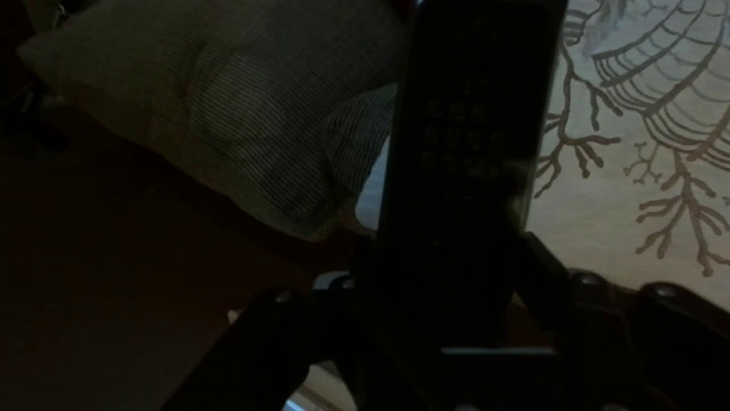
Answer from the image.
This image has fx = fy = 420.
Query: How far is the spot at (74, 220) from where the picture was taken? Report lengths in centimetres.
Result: about 86.5 cm
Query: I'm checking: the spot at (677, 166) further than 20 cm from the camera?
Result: yes
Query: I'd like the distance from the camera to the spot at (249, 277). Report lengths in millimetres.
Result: about 789 mm
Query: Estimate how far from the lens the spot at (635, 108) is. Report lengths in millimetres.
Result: about 269 mm
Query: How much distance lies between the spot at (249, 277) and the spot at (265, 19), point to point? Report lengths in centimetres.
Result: about 46.1 cm
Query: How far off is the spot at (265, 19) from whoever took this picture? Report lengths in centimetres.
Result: about 53.1 cm
